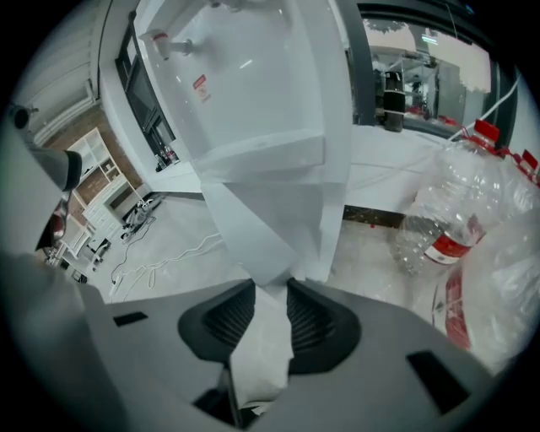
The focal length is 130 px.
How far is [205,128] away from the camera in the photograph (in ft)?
0.617

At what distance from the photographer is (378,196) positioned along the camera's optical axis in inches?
16.11

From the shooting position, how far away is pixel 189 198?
127.5cm

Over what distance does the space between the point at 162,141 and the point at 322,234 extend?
234.5 cm

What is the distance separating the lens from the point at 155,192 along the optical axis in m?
1.992

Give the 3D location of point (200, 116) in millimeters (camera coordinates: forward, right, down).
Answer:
(173, -126, -181)

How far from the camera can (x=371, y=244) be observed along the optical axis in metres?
0.445

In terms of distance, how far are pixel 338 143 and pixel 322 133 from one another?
1.9 centimetres

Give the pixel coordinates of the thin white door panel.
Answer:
[271, 227]

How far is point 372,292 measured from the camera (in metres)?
0.328

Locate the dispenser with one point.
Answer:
(252, 85)

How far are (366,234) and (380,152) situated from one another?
0.340 meters

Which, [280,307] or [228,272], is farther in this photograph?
[228,272]

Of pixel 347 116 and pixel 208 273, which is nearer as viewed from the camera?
pixel 347 116

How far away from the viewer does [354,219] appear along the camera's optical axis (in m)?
0.534

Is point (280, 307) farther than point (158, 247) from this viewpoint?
No

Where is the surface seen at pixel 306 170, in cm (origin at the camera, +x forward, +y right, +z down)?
(13.9, 4.1, -5.6)

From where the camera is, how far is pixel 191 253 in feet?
2.189

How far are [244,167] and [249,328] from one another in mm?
491
